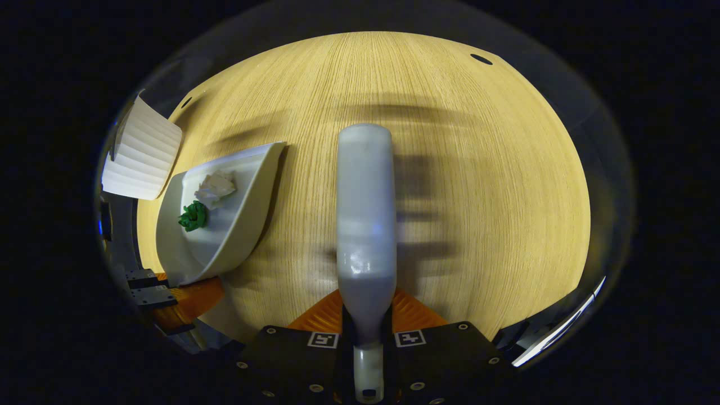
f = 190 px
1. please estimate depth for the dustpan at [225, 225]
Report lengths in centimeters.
16.0 centimeters.
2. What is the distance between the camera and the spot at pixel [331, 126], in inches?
6.4 inches.
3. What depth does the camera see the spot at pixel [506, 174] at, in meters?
0.136 meters.
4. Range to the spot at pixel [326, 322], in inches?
3.3 inches.
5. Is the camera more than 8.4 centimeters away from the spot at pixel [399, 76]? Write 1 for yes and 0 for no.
1
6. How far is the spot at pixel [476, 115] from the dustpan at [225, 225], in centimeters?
31.9 centimeters.
